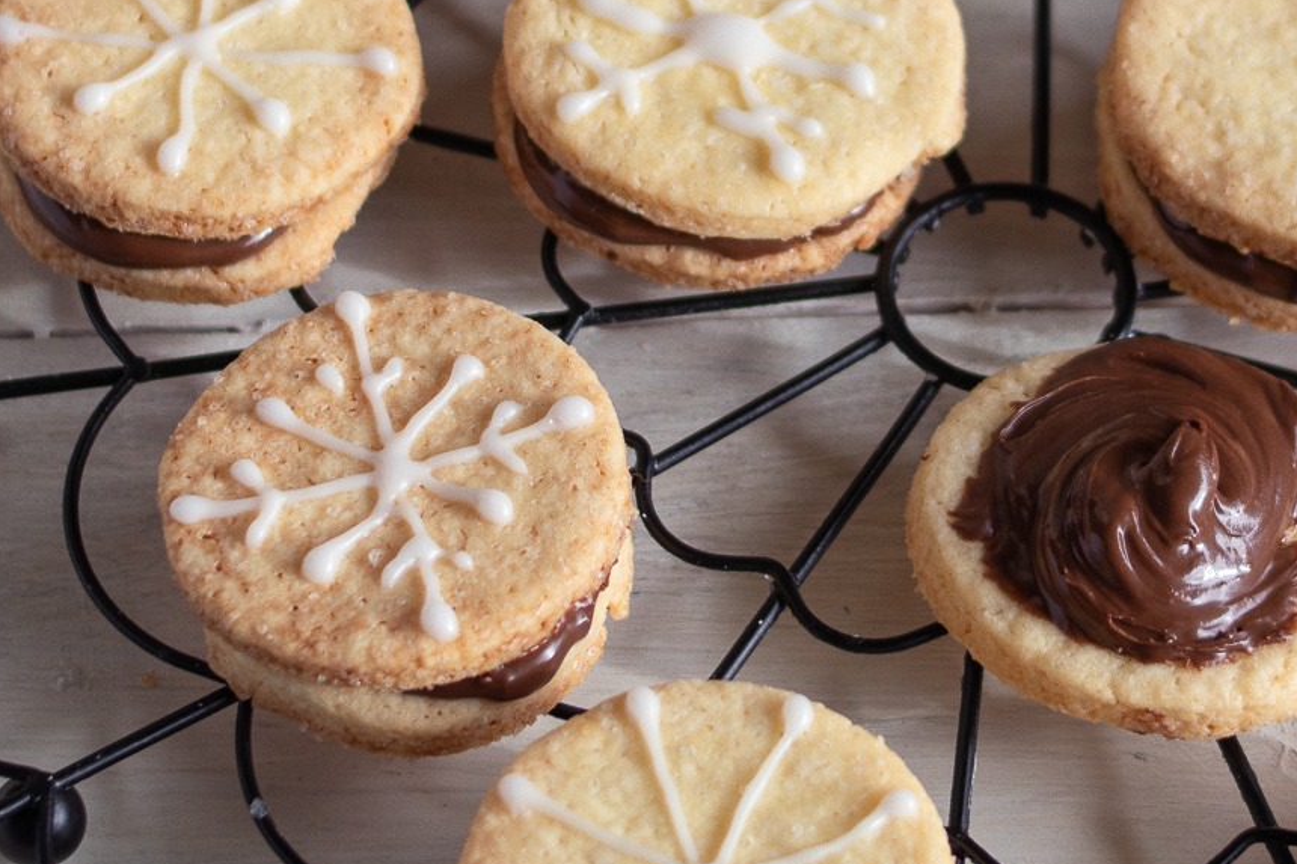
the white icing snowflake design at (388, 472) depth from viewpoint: 40 cm
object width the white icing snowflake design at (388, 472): 4 cm
